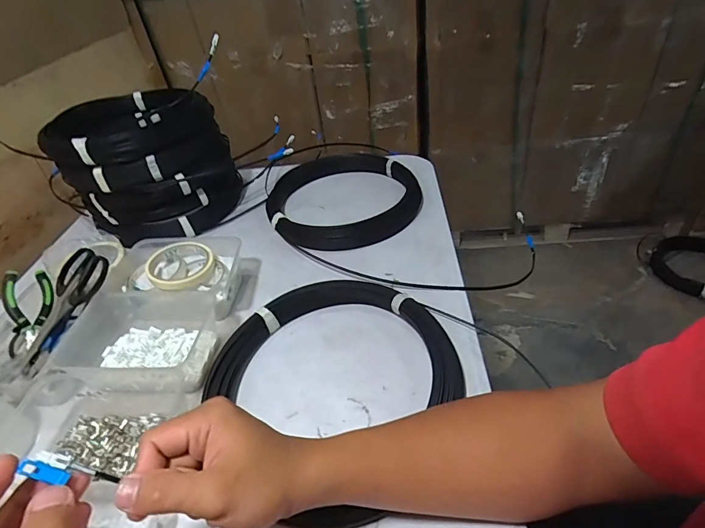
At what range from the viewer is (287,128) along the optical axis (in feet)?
4.333

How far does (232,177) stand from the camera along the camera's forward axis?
33.08 inches

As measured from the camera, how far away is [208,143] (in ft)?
2.590

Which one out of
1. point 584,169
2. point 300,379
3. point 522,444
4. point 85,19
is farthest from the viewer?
point 584,169

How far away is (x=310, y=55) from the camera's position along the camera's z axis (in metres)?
1.284

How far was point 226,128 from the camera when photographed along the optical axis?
4.311 feet

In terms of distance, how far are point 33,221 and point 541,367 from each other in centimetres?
139.4

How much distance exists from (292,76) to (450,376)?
1.155m

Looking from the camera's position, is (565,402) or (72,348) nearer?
(565,402)

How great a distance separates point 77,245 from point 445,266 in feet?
1.851

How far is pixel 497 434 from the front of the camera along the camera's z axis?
1.081 feet

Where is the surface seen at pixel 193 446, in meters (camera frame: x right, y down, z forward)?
(-0.105, 0.121, 0.267)

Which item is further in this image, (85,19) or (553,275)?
(553,275)

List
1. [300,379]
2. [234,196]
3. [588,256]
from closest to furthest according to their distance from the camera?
[300,379] → [234,196] → [588,256]

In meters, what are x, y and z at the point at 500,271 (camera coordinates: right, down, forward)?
(0.606, 0.031, 1.646)

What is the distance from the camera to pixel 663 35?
1.090m

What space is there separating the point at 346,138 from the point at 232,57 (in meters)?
0.448

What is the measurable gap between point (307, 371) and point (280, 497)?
0.237 metres

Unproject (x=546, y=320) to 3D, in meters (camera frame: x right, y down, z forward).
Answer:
(0.659, 0.194, 1.370)

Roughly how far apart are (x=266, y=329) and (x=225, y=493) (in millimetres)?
301

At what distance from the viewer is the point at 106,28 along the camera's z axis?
4.022 feet

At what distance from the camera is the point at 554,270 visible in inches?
60.64

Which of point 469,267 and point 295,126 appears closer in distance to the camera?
point 295,126
